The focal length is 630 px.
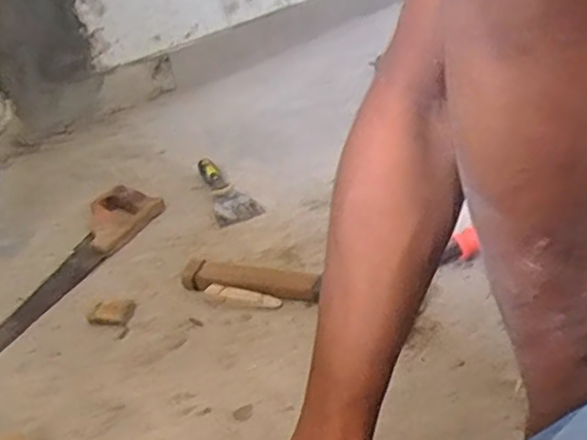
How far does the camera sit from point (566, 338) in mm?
338

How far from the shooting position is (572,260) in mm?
290

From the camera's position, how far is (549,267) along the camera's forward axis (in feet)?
0.965

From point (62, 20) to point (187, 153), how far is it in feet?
1.264

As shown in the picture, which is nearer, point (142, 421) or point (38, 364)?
point (142, 421)

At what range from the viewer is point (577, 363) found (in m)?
0.359

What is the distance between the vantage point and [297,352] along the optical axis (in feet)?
2.224

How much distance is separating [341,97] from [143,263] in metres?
0.755

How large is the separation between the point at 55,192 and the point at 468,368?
774 millimetres

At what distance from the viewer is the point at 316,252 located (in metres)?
0.834

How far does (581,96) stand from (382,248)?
0.523ft

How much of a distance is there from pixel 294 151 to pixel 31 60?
0.548m

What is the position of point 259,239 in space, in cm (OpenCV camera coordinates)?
(-4.8, 2.8, 88.7)

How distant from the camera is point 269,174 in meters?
1.069

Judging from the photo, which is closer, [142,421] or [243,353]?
[142,421]

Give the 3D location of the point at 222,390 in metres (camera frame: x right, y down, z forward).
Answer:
(-0.074, 0.178, 0.645)

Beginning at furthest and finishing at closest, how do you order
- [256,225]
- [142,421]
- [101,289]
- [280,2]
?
[280,2] → [256,225] → [101,289] → [142,421]

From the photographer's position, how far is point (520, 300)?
1.055ft

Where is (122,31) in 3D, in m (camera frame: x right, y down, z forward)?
(-0.361, -0.396, 1.327)

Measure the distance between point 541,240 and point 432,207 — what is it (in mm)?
104

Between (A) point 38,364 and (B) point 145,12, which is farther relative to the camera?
(B) point 145,12

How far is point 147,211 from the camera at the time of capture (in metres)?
0.968

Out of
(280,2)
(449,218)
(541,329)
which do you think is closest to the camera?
(541,329)
